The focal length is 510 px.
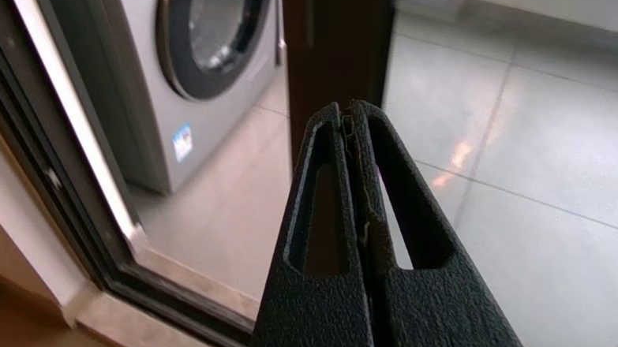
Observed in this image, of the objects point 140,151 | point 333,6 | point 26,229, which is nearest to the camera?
point 333,6

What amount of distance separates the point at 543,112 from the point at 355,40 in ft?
4.753

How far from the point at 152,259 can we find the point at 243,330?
34.2 centimetres

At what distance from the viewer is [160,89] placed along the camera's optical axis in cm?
119.7

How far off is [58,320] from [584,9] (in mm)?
1942

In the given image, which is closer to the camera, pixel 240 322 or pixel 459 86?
pixel 240 322

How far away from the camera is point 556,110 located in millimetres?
1663

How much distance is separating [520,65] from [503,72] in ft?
0.247

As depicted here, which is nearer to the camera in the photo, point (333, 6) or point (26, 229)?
point (333, 6)

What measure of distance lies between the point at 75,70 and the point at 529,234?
118.9cm

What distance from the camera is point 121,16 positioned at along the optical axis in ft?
3.322

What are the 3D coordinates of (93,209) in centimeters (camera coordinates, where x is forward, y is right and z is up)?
(115.0, -49.0, -8.0)

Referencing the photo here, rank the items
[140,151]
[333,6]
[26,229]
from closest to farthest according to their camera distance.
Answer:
[333,6] < [26,229] < [140,151]

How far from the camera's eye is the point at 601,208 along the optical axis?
142.9 cm

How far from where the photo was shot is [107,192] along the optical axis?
1186 mm

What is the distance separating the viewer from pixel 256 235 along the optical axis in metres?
1.415

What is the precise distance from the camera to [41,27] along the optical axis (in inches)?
33.80

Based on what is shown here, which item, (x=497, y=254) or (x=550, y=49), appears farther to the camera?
(x=550, y=49)

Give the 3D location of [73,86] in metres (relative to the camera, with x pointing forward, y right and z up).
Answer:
(0.978, -0.465, 0.172)

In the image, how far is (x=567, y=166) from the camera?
152.1 cm

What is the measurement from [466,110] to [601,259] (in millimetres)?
598

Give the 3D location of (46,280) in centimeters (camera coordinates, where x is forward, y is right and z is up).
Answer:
(108.8, -56.1, -22.6)

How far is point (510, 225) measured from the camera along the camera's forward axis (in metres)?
1.403
